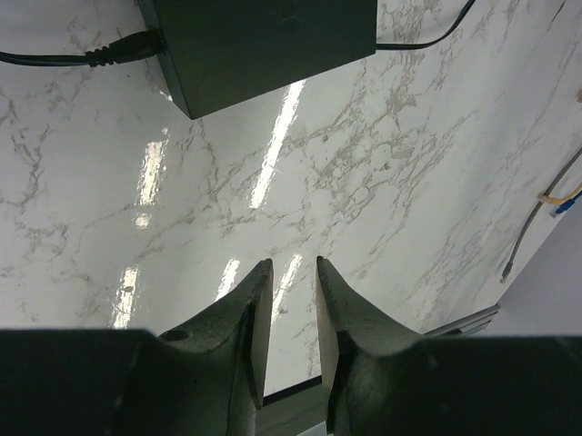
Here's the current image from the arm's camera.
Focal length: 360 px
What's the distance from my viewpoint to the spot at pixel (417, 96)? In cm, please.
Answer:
It's 26.1 centimetres away.
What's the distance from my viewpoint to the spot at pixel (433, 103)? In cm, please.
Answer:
It's 27.5 centimetres away.
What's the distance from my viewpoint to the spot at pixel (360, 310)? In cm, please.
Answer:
It's 9.1 centimetres away.
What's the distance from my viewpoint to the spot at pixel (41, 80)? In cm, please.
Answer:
It's 13.3 centimetres away.
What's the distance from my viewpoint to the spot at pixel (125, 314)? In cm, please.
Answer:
It's 21.9 centimetres away.
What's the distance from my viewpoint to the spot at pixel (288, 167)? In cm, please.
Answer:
It's 22.8 centimetres away.
